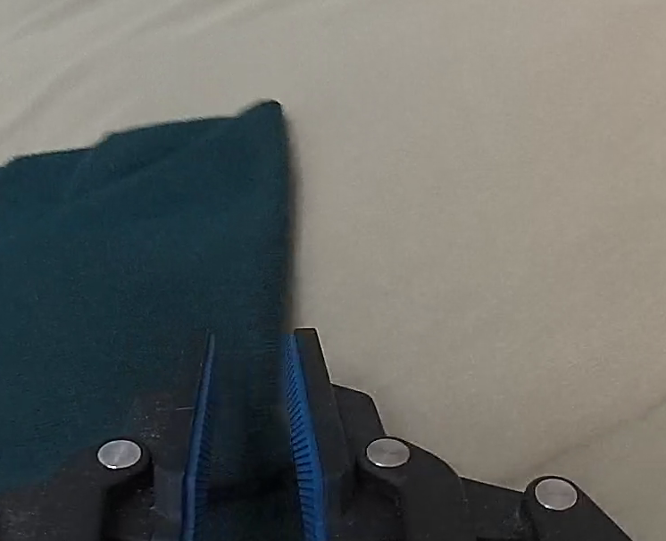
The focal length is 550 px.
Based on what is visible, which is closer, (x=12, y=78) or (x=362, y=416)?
(x=362, y=416)

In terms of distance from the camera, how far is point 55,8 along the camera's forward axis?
0.34 metres

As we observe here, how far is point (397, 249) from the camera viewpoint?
0.556ft

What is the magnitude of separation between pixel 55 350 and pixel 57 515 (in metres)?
0.13

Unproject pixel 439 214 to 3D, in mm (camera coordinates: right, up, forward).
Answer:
(34, 17, 172)

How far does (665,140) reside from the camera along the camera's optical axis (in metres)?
0.16

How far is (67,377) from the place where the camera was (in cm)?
16.7

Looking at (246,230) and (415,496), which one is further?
(246,230)

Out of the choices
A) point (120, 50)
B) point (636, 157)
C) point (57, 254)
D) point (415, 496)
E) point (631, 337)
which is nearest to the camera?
point (415, 496)

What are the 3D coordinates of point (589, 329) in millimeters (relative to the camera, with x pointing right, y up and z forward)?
(72, -18, 141)

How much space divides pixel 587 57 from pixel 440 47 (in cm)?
6.2

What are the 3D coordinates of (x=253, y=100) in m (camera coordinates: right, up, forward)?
(-0.033, 0.072, 0.222)

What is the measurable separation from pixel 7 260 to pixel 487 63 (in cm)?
21.4

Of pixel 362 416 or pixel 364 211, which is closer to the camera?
pixel 362 416

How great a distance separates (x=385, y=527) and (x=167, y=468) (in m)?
0.03

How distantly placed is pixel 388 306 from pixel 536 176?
65 millimetres

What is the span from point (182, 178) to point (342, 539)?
16.0 centimetres

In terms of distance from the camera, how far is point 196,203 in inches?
7.60

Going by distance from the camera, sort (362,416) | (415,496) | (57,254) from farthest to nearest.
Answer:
(57,254) → (362,416) → (415,496)

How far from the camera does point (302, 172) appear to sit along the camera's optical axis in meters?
0.20

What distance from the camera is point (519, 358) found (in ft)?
0.47

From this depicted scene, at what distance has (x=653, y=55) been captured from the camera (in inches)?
7.18

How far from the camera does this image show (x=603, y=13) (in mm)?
200
